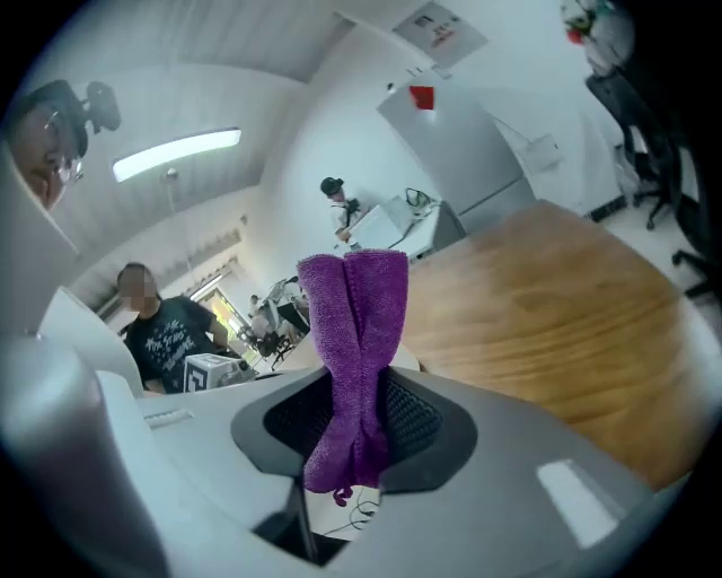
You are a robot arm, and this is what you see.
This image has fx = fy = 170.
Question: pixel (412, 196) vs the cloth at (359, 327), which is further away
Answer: The more distant is pixel (412, 196).

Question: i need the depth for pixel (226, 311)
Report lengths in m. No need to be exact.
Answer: That's 3.91 meters.

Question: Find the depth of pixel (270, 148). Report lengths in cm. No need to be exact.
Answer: Estimated at 198 centimeters.

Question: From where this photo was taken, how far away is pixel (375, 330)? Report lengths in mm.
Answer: Looks like 96 millimeters.

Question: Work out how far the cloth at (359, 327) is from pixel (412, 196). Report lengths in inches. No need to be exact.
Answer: Somewhere around 70 inches.

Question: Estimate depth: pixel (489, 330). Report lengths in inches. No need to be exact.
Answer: 8 inches from the camera.

